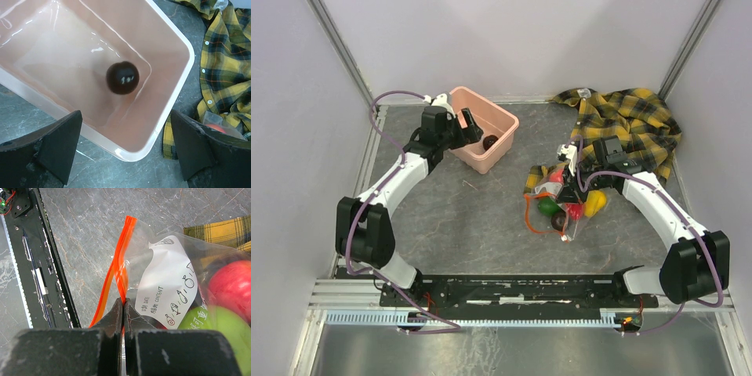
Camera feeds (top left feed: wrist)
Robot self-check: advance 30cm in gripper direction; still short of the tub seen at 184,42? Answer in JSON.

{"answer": false}

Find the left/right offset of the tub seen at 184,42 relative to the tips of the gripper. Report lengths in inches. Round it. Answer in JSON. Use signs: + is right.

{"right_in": 4}

